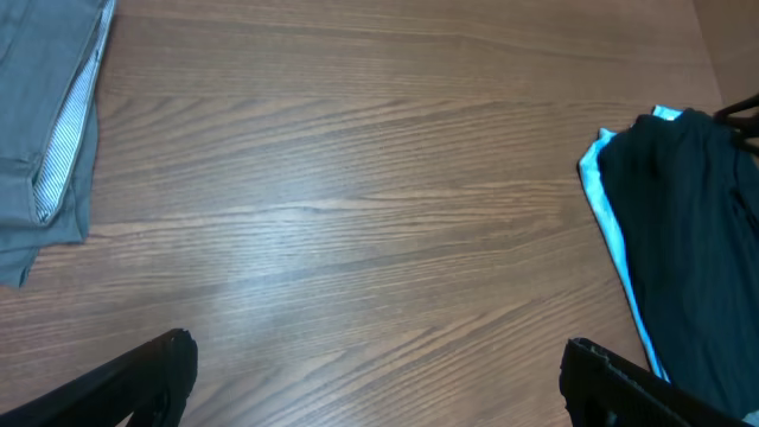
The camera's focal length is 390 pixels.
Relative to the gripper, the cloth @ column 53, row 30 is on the left.
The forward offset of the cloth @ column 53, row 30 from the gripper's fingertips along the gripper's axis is 26.5 cm.
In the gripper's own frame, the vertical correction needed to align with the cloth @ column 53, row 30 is 7.0 cm up.
